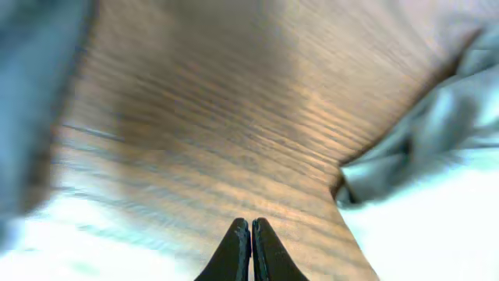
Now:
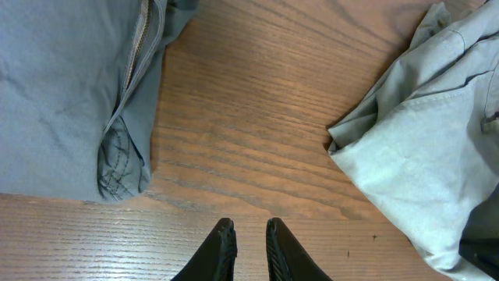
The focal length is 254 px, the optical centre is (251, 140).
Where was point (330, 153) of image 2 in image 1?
[340, 204]
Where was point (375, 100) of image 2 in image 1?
[409, 136]
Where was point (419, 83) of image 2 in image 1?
[476, 125]
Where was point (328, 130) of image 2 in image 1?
[342, 169]
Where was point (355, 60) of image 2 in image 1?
[393, 74]
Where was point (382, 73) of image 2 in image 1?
[420, 99]
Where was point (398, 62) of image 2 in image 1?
[446, 91]
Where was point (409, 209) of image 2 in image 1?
out of view
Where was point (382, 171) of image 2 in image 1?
[406, 243]
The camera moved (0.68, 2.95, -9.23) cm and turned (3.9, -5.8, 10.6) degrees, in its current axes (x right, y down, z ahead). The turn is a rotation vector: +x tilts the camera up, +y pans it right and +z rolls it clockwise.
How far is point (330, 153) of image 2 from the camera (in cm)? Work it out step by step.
Same point in image 1: (340, 204)
Lens distortion: small
Without the rotation = (340, 204) rotated by (-3.9, 5.8, -10.6) degrees = (385, 205)
Disparity in x = 385 - 330 = 55 px
Pixels from centre = 385 - 251 = 134 px
Depth = (focal length · move right - pixels from centre · move ahead) / disparity = (254 · 0.68 - 134 · (-9.23)) / 55 = (172.72 - (-1236.82)) / 55 = 1409.54 / 55 = 25.6 cm
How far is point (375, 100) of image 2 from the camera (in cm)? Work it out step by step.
Same point in image 1: (409, 136)
Lens distortion: small
Without the rotation = (409, 136) rotated by (-3.9, 5.8, -10.6) degrees = (444, 120)
Disparity in x = 444 - 375 = 69 px
Pixels from centre = 444 - 251 = 193 px
Depth = (focal length · move right - pixels from centre · move ahead) / disparity = (254 · 0.68 - 193 · (-9.23)) / 69 = (172.72 - (-1781.39)) / 69 = 1954.11 / 69 = 28.3 cm
